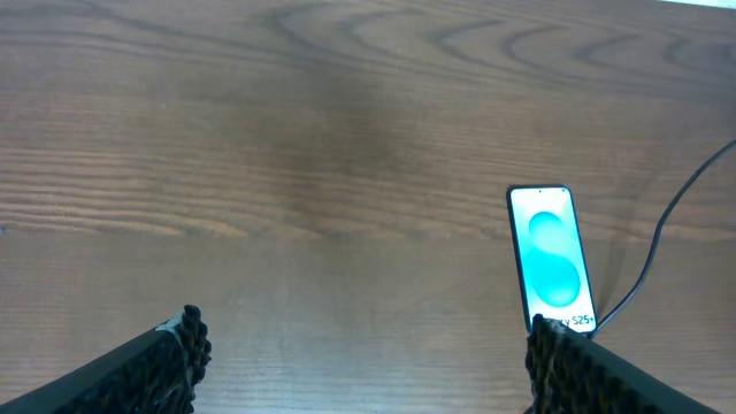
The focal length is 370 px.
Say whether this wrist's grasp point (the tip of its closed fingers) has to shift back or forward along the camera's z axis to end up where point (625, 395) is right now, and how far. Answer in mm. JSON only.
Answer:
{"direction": "back", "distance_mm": 28}

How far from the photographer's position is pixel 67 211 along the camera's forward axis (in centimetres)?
34.7

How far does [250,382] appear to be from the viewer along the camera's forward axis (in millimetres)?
332

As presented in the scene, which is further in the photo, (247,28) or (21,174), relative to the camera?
(247,28)

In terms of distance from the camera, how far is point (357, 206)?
1.274 ft

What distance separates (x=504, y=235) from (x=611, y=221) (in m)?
0.136

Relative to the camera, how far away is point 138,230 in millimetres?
351

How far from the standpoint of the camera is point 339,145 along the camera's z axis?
0.403m

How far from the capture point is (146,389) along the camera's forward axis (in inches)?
3.12

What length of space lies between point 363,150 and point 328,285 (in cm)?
14.8

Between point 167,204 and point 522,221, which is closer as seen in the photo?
point 167,204

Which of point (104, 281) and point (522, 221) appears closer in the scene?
point (104, 281)

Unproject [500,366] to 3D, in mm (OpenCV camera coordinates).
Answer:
(128, 157, 368)

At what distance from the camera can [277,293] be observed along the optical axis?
0.355m

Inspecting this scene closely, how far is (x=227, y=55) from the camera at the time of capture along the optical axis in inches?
16.20

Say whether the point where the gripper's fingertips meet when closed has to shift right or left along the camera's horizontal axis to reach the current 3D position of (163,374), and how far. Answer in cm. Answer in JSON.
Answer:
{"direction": "left", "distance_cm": 4.6}

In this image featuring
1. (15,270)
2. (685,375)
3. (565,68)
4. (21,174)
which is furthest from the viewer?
(565,68)

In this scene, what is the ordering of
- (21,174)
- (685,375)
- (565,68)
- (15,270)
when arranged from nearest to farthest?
(15,270) < (21,174) < (685,375) < (565,68)

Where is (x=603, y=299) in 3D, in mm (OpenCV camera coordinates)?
(251, 100, 402)

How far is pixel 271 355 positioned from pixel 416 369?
137mm

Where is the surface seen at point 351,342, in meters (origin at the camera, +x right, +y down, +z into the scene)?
(-0.019, 0.128, 0.354)

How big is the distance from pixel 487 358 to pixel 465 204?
0.158m

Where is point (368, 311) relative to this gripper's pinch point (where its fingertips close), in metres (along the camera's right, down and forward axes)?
(-0.002, 0.067, 0.268)

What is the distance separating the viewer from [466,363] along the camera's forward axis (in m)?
0.364

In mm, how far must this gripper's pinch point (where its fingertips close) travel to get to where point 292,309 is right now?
276

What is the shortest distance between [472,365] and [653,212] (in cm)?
28.9

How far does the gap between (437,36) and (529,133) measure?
16.4cm
